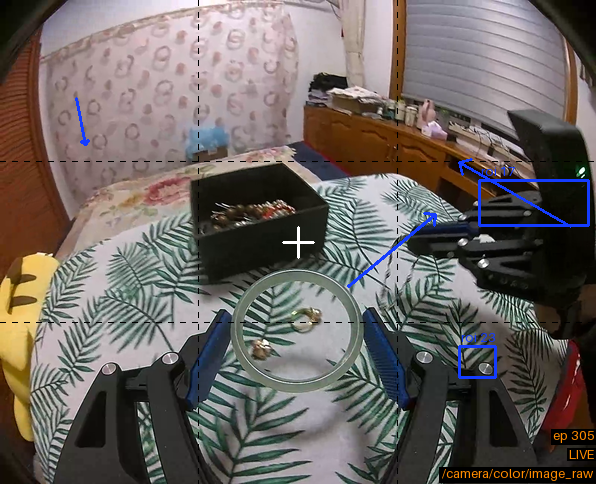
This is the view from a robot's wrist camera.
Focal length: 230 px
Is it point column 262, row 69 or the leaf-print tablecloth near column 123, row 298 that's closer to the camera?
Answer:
leaf-print tablecloth near column 123, row 298
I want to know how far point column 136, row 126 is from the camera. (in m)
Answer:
1.31
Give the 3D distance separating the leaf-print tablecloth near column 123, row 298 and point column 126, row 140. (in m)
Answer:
1.95
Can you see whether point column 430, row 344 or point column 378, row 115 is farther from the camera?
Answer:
point column 378, row 115
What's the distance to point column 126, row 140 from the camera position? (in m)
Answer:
1.33
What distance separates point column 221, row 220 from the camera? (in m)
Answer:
0.24
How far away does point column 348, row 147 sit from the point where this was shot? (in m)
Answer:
1.67
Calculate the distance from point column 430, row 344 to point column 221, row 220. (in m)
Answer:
0.24
